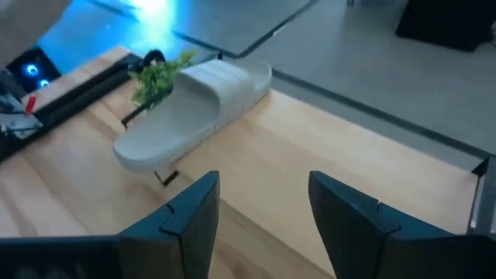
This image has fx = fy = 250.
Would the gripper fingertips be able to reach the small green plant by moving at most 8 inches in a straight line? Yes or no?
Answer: no
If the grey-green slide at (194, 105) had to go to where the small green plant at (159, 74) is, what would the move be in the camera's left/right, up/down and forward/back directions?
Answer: left 3.5 inches, up 2.9 inches, forward 4.3 inches
